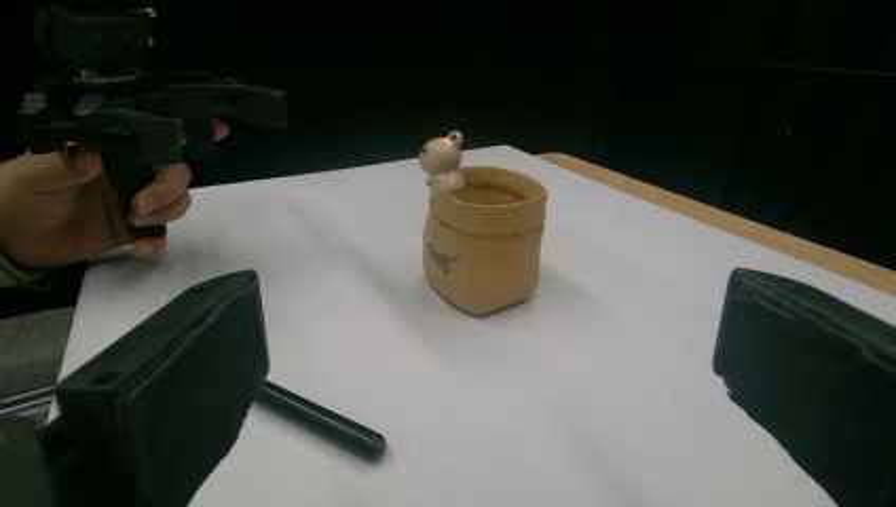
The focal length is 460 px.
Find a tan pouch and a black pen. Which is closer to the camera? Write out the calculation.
Tan pouch: at (482, 231), depth ≈ 26.9 cm
Black pen: at (334, 427), depth ≈ 20.4 cm
Compare the depths: 20.4 < 26.9
Closer: black pen
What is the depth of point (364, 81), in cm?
102.5
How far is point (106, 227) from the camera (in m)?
0.335
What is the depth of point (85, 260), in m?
0.348
